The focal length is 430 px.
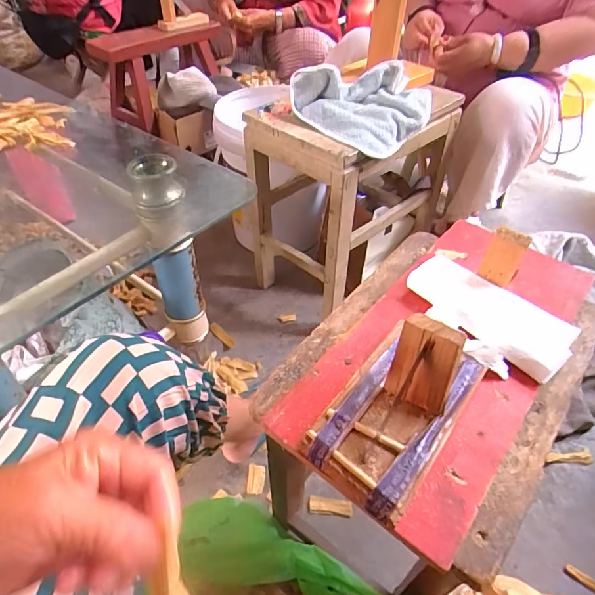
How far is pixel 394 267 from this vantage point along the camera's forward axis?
51.0 centimetres

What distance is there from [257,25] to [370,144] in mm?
887

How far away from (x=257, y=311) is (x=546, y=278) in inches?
26.66

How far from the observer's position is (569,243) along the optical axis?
1033mm

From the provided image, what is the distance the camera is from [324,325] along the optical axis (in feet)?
1.46

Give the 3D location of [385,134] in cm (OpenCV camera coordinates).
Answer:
(14.4, -26.7, 70.8)

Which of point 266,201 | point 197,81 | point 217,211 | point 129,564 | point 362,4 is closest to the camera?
point 129,564

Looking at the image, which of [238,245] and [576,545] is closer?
[576,545]

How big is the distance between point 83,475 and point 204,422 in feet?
0.99

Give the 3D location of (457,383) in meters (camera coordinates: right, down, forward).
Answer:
(0.136, 0.073, 0.368)

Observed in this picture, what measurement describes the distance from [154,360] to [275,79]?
1.15 meters

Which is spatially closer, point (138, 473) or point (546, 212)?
point (138, 473)

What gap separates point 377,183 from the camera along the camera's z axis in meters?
1.08

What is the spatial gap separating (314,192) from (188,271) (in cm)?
41.7

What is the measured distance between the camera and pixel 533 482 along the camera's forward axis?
341 mm

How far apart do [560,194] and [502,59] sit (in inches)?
22.94

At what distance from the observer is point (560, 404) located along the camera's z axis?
0.39m

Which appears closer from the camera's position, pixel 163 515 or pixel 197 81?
pixel 163 515

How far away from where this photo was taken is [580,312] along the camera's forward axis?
458mm

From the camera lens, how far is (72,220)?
4.186ft

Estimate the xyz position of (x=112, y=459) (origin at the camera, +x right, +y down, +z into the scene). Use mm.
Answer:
(-96, 84, 223)

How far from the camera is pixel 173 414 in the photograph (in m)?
0.42

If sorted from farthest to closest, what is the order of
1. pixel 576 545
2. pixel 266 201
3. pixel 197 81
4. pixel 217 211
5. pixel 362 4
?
pixel 362 4 > pixel 197 81 > pixel 266 201 > pixel 576 545 > pixel 217 211
